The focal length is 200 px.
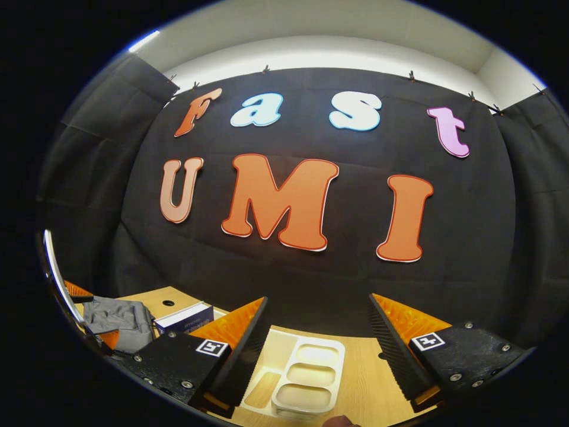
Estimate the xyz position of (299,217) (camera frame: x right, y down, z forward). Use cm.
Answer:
(4.5, 1.5, 56.8)

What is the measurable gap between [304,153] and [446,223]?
0.531 meters

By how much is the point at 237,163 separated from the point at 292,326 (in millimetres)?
704

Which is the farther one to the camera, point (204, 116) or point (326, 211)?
point (204, 116)

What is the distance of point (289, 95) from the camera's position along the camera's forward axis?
0.637 meters

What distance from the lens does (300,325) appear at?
593mm

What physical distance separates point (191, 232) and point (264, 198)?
1.166 feet

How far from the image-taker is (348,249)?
20.86 inches

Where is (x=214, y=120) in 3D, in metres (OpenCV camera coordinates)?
(-0.333, -0.474, 0.725)

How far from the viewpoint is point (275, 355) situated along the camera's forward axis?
0.329 metres

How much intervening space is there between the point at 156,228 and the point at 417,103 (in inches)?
51.77

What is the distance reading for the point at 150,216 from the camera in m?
0.800

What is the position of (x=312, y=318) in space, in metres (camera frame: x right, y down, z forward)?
(0.085, 0.426, 0.579)

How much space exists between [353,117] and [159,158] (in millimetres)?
940

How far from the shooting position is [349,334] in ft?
1.778

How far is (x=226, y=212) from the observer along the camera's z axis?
648 mm

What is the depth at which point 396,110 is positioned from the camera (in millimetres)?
513

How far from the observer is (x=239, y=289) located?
653mm

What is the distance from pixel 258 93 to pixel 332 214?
0.686 meters

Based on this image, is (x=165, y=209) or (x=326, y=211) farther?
(x=165, y=209)

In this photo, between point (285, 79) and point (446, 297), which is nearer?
point (446, 297)
